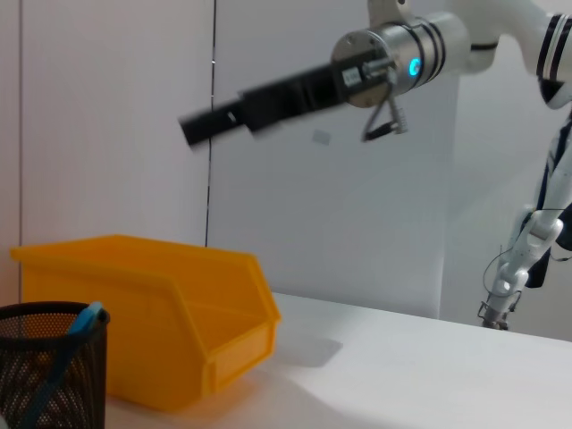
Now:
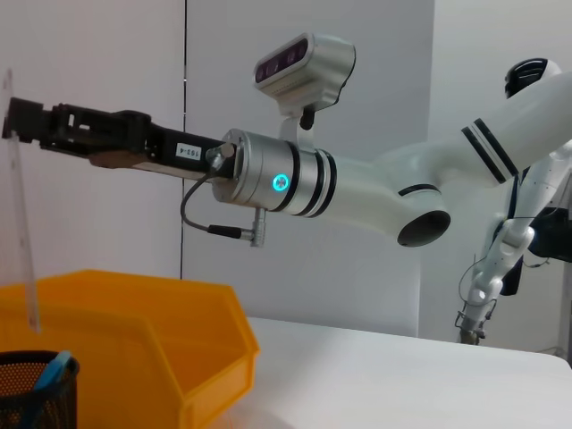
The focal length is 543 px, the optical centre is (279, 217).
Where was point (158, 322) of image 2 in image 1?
[184, 287]
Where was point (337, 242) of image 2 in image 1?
[361, 222]
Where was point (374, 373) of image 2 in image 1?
[393, 349]
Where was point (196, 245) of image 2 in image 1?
[221, 220]
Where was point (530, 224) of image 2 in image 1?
[559, 216]
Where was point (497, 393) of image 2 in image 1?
[515, 374]
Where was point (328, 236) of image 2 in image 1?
[352, 215]
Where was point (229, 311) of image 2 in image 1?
[252, 279]
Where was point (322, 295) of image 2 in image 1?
[344, 273]
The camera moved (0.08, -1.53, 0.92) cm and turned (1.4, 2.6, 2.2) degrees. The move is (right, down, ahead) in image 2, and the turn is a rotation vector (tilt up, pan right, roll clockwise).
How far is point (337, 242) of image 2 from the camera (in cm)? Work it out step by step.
Same point in image 1: (361, 222)
Lens distortion: small
Without the rotation = (361, 222) rotated by (-1.4, -2.6, -2.2) degrees = (336, 233)
Parallax in y = 233 - 242 = -9 px, too small to triangulate
Depth by eye ≈ 87.1 cm
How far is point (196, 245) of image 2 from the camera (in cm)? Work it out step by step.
Same point in image 1: (221, 220)
Lens distortion: small
Without the rotation = (221, 220) rotated by (-1.4, -2.6, -2.2) degrees = (196, 236)
Parallax in y = 236 - 245 = -9 px, too small to triangulate
Depth by eye ≈ 94.3 cm
